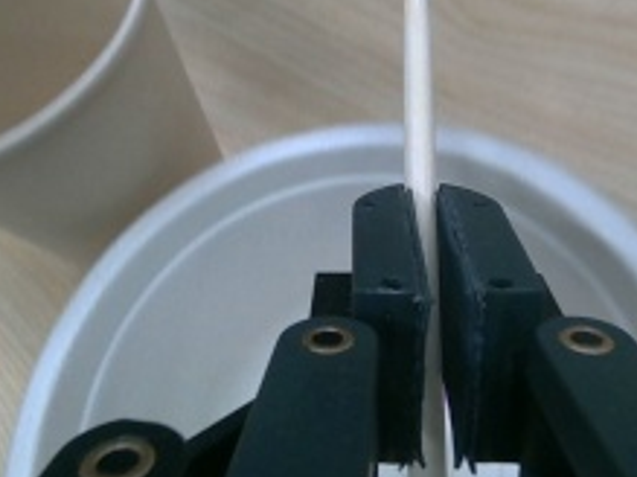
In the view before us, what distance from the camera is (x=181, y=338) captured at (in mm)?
157

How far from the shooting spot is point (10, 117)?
0.592 ft

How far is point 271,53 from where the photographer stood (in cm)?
22.4

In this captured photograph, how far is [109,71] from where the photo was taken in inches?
4.73

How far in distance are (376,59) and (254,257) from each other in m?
0.092

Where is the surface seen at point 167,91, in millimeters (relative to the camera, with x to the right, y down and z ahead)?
(-34, -34, 146)

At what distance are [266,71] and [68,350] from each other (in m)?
0.122

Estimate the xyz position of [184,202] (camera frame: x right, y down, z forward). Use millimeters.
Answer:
(-30, -9, 148)

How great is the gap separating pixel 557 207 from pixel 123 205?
0.097 metres

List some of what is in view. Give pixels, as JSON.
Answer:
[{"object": "chopstick", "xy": [417, 68]}]

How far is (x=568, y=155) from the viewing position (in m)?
0.181

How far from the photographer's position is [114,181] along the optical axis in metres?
0.143

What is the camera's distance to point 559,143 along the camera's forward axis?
7.22 inches

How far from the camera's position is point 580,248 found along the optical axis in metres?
0.126

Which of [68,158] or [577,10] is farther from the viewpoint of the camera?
[577,10]

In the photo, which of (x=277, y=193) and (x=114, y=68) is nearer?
(x=114, y=68)

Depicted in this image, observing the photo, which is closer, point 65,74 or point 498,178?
point 498,178
